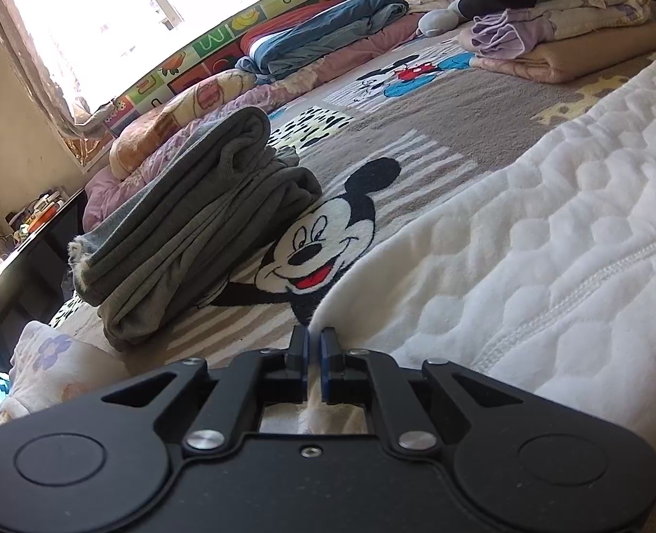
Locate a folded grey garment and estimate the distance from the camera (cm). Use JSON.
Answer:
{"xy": [195, 231], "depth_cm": 29.7}

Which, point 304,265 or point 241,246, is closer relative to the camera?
point 304,265

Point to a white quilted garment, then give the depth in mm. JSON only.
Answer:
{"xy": [527, 241], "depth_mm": 131}

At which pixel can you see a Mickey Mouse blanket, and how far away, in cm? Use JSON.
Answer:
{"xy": [407, 135], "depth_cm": 34.8}

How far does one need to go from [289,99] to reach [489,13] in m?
0.76

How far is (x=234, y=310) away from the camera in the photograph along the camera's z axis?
0.887ft

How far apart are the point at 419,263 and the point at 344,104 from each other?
21.02 inches

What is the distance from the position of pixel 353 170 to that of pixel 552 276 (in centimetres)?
25.8

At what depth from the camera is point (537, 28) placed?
0.26 metres

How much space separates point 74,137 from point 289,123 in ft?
3.59

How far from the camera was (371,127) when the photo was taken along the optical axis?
42.6cm

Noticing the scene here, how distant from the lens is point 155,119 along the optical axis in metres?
1.10

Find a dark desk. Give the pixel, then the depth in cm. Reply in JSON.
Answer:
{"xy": [22, 255], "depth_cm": 92.1}

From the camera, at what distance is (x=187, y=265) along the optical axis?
0.29 meters

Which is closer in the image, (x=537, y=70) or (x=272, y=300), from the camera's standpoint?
(x=272, y=300)

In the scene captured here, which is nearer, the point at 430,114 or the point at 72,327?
the point at 430,114

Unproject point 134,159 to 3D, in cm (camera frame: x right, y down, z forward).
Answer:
(-65.9, -36.2, 105.2)

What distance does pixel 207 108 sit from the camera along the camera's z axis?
1.04m

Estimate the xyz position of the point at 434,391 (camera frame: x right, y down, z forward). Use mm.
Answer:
(26, 30, 81)

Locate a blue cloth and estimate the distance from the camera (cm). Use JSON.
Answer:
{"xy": [330, 30], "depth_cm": 95.5}

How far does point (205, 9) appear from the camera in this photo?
123.0 cm

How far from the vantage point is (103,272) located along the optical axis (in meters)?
0.27
